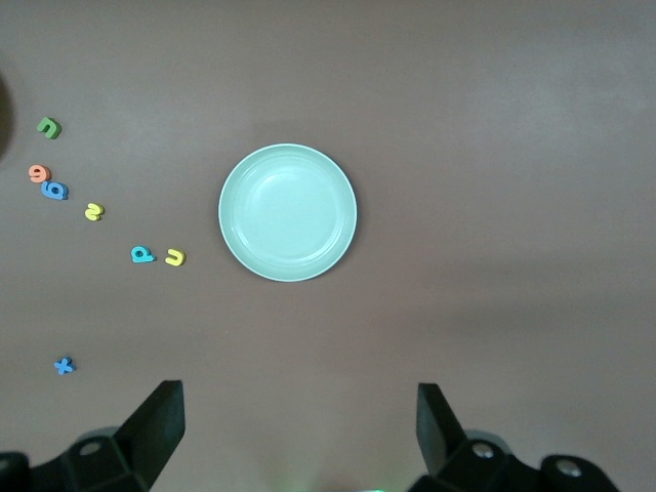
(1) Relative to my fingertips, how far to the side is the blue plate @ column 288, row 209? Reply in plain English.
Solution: The sideways correction needed to align the end effector with the blue plate is 1.9 in left.
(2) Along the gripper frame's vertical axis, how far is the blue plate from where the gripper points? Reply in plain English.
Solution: In the tool frame, the up-or-down offset from the tool line to the blue plate is 2.6 in up.
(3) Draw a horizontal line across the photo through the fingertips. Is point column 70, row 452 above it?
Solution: No.
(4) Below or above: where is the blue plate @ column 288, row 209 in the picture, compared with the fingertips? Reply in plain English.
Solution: The blue plate @ column 288, row 209 appears above the fingertips in the picture.
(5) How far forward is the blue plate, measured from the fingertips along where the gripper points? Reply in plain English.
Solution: Along the tool axis, the blue plate sits beyond the tool tip by 17.1 in.
